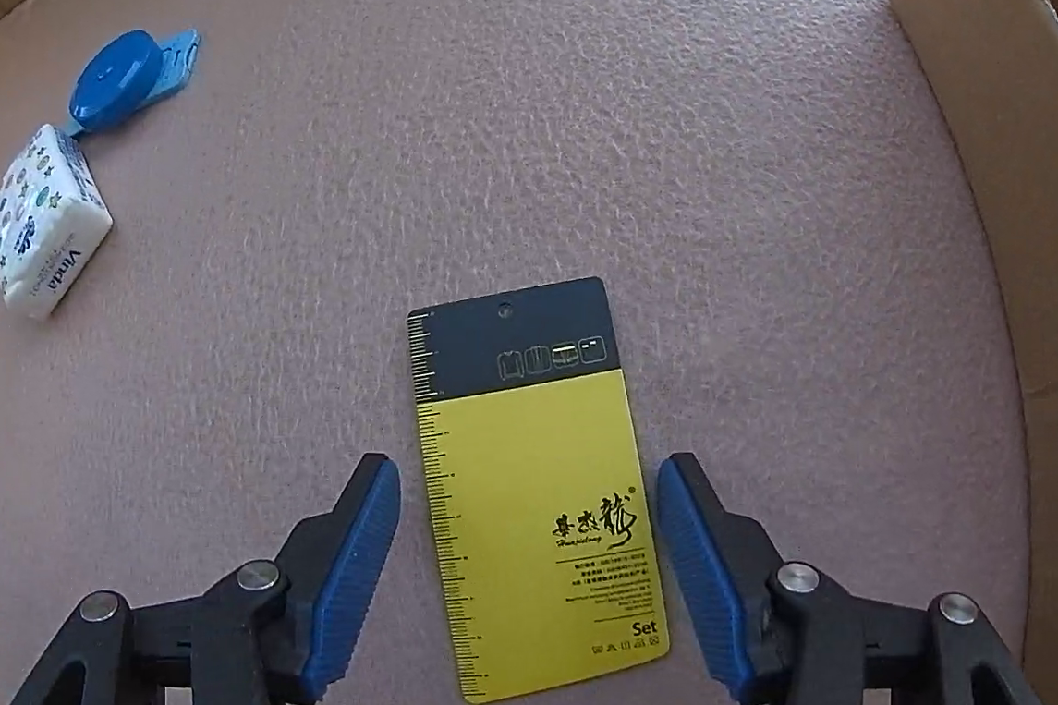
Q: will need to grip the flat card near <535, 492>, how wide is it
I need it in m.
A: 0.050 m
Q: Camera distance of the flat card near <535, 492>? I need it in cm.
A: 12.5 cm
